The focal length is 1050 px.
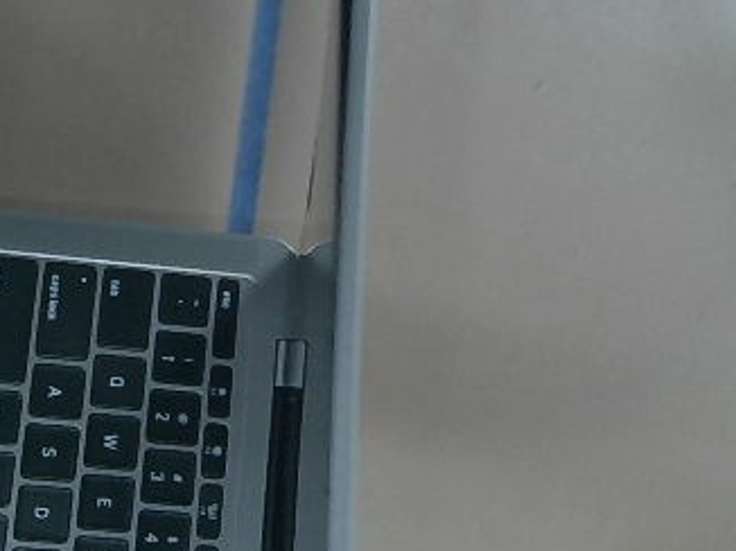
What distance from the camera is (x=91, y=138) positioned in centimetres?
36.4

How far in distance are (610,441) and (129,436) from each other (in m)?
0.185

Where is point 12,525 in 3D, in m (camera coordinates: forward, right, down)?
(0.324, -0.114, 0.080)

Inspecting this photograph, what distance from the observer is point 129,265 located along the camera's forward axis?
355 mm

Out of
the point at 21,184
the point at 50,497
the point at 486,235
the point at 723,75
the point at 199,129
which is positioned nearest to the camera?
the point at 50,497

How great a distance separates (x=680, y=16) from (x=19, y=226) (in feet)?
0.928

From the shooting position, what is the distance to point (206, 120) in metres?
0.380

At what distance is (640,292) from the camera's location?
42.6cm

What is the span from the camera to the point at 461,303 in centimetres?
40.0

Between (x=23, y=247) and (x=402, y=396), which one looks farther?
(x=402, y=396)

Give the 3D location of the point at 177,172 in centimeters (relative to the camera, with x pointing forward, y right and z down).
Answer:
(37.3, -6.8, -3.7)

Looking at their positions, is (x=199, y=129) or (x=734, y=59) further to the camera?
(x=734, y=59)

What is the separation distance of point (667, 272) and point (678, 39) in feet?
0.322

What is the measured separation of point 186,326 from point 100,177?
2.40 inches

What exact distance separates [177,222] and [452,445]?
12.9 cm

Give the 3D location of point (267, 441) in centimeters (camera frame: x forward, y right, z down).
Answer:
(35.5, -3.4, 5.7)

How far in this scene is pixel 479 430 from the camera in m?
0.393

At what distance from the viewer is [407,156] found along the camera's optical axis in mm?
404

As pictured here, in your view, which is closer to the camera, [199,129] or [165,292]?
[165,292]

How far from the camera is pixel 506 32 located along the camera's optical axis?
1.406ft

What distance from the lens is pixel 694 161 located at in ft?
1.465

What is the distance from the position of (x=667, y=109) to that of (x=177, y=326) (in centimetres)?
22.3

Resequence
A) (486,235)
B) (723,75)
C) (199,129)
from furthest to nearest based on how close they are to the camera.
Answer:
(723,75) > (486,235) > (199,129)
